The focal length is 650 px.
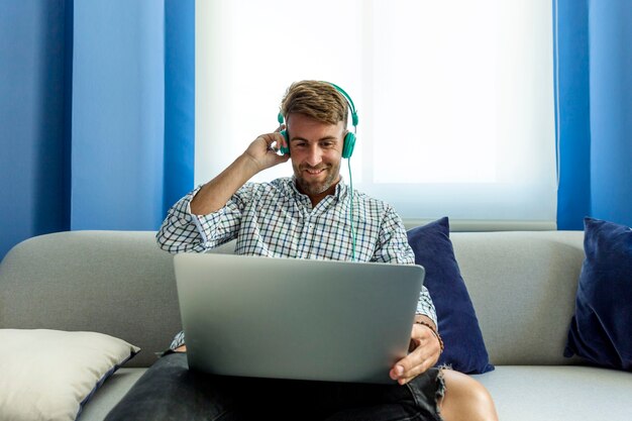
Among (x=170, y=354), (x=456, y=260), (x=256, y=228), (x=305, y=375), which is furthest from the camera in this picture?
(x=456, y=260)

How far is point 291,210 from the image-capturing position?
1.65m

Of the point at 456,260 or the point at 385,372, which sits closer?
the point at 385,372

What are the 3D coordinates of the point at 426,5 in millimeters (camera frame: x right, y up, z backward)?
(418, 774, -2443)

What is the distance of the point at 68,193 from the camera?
2145 mm

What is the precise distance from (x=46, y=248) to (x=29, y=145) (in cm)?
39

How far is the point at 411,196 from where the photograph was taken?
2.41 metres

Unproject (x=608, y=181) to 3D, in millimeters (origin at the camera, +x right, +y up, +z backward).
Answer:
(992, 99, -2195)

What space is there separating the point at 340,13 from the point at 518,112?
2.51 feet

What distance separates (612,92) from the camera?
2.20 meters

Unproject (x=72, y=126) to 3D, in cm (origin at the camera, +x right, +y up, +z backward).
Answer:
(-79, 27, -211)

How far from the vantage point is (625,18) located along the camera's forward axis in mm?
2201

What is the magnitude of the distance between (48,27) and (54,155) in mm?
419

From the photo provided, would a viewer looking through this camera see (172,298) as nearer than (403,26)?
Yes

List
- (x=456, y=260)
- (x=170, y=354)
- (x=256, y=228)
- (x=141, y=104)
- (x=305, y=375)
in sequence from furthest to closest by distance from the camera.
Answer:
(x=141, y=104), (x=456, y=260), (x=256, y=228), (x=170, y=354), (x=305, y=375)

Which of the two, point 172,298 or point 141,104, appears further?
point 141,104

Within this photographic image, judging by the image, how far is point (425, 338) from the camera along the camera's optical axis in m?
1.20

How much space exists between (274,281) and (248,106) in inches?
64.2

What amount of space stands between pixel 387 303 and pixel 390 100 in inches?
63.3

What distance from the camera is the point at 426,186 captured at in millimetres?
2408

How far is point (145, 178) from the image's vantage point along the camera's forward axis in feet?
7.66

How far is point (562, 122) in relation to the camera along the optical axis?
90.2 inches

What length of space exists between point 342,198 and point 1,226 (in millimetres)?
1080
